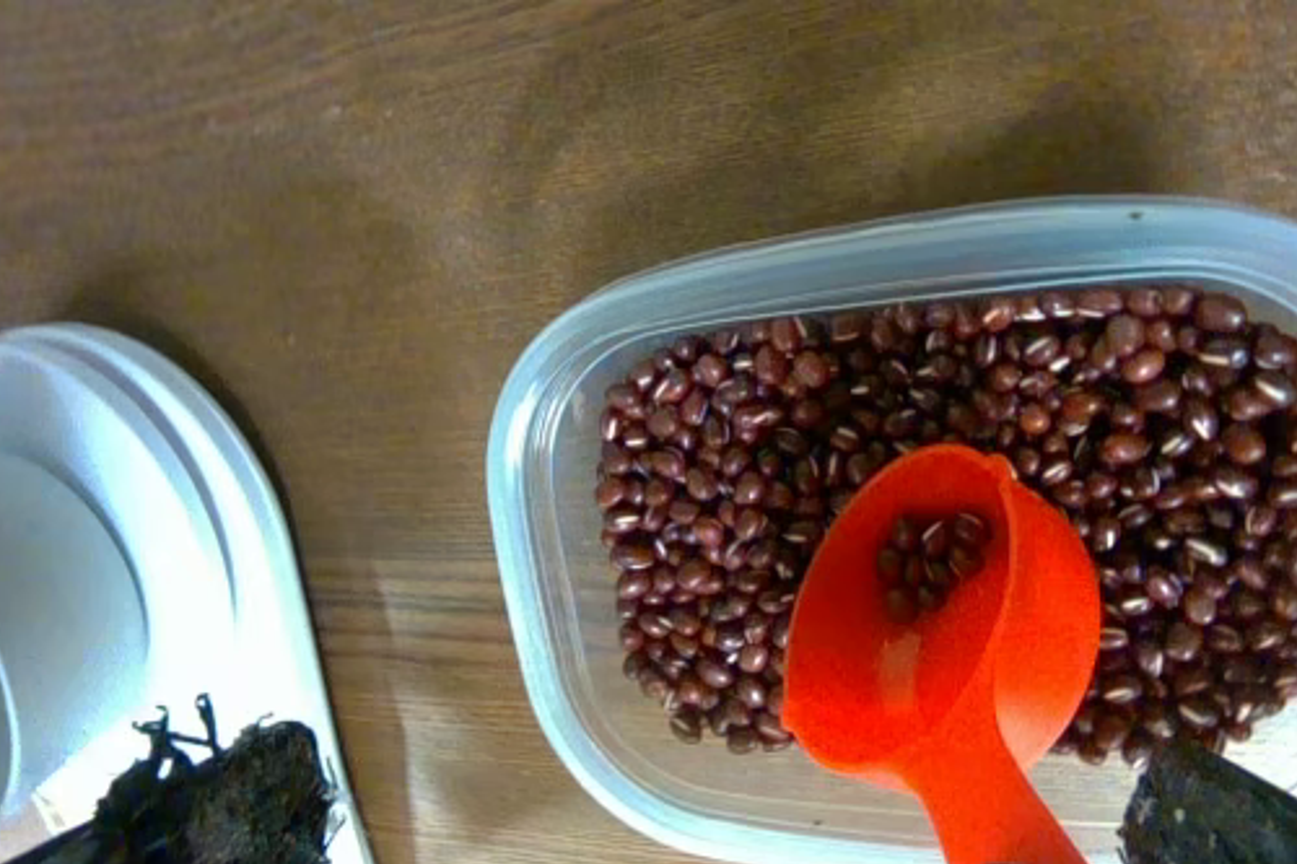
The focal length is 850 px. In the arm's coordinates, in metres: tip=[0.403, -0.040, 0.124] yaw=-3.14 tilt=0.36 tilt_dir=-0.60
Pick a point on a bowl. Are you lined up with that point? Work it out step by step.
Bowl: pixel (29, 605)
Going straight down, the gripper lands at: (853, 565)
Error right in the picture ≈ -0.214 m
Error up in the picture ≈ -0.032 m
Picture right, in the arm's axes = (cos(yaw), sin(yaw)) = (cos(-3.14), sin(-3.14)) = (-1.000, -0.002)
Picture up, in the arm's axes = (-sin(yaw), cos(yaw)) = (0.002, -1.000)
Move = error right × picture right + error up × picture up = -0.214 × (-1.000, -0.002) + (-0.032) × (0.002, -1.000) = (0.214, 0.032) m
Target = tip + move = (0.403, -0.040) + (0.214, 0.032) = (0.617, -0.008) m
Distance to move = √(0.214² + 0.032²) = 0.216 m
Lined up (within 0.02 m)? 0.216 ≥ 0.02, so no
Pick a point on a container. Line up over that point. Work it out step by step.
Container: pixel (761, 813)
Going straight down, the gripper lands at: (853, 565)
Error right in the picture ≈ -0.015 m
Error up in the picture ≈ -0.051 m
Picture right, in the arm's axes = (cos(yaw), sin(yaw)) = (cos(-3.14), sin(-3.14)) = (-1.000, -0.002)
Picture up, in the arm's axes = (-sin(yaw), cos(yaw)) = (0.002, -1.000)
Move = error right × picture right + error up × picture up = -0.015 × (-1.000, -0.002) + (-0.051) × (0.002, -1.000) = (0.015, 0.051) m
Target = tip + move = (0.403, -0.040) + (0.015, 0.051) = (0.418, 0.011) m
Distance to move = √(0.015² + 0.051²) = 0.053 m
Already lined up (within 0.02 m)? 0.053 ≥ 0.02, so no
